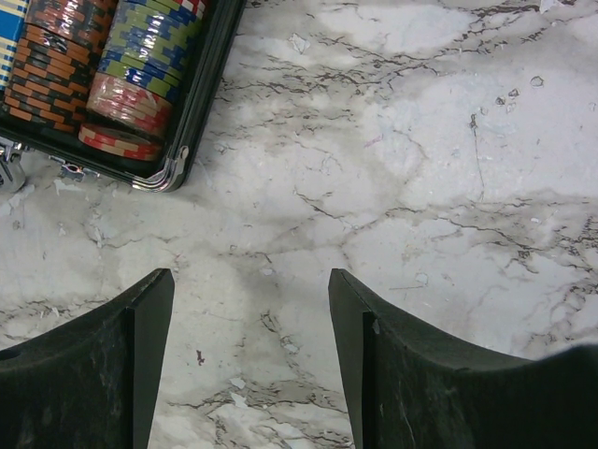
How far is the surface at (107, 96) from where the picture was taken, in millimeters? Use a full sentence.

The surface at (107, 96) is at a depth of 177 mm.

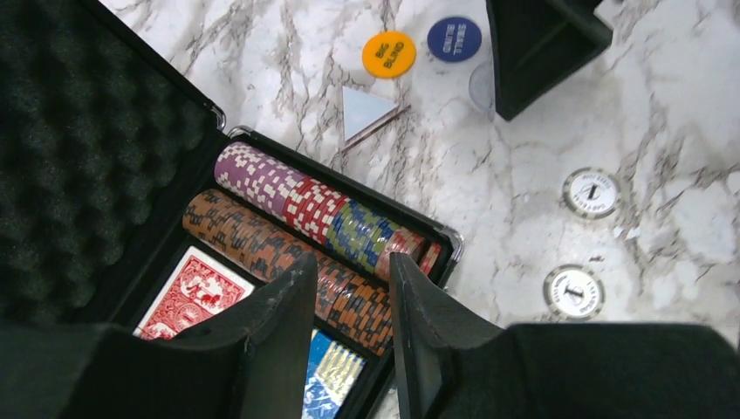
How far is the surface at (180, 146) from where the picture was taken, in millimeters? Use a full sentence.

The surface at (180, 146) is at a depth of 290 mm.

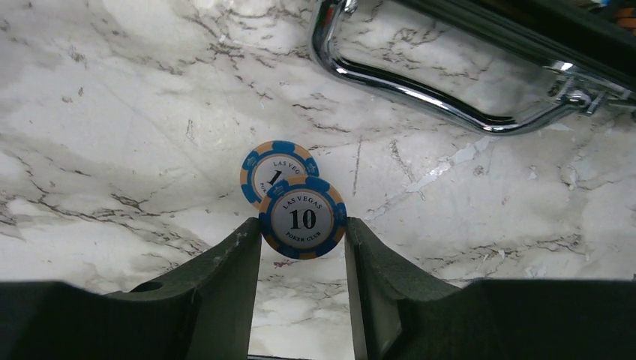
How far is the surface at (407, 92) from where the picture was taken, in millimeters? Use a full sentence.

The surface at (407, 92) is at a depth of 143 mm.

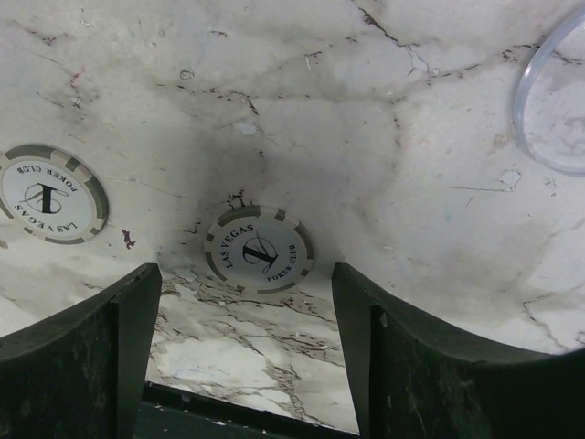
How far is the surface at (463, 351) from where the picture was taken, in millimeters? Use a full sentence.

The surface at (463, 351) is at a depth of 69 mm.

